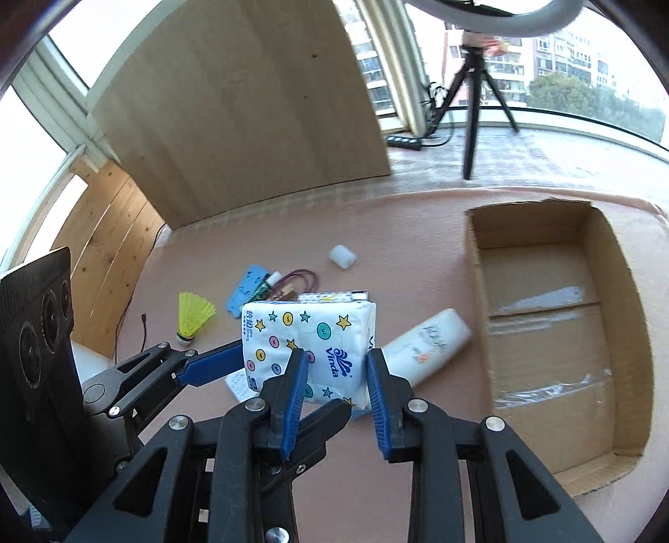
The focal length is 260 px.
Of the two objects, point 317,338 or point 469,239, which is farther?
point 469,239

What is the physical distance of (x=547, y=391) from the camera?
0.543ft

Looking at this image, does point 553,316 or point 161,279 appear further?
point 161,279

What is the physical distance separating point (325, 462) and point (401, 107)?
0.528m

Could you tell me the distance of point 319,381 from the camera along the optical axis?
118 mm

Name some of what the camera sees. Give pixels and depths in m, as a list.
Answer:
- open cardboard box [544,334]: 0.189 m
- wooden panel [251,105]: 0.296 m
- white bottle [427,347]: 0.212 m
- tissue pack [310,349]: 0.119 m
- yellow shuttlecock [192,313]: 0.336 m
- white cap [342,256]: 0.310 m

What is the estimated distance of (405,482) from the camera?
183mm

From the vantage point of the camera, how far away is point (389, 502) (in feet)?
0.581

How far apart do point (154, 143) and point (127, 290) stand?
1.224 ft

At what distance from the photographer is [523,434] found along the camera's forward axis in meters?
0.159

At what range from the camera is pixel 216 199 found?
18.25 inches

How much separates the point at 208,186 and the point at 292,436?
1.653 feet

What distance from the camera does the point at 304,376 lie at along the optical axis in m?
0.105

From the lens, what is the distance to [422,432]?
0.213 feet

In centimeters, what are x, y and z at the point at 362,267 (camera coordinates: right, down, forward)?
(3.1, -2.6, 30.4)

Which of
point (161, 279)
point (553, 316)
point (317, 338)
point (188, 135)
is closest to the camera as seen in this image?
point (317, 338)

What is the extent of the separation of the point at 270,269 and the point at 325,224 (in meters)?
0.101

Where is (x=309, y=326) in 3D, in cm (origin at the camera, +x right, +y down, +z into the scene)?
(-1.2, 1.7, 12.0)
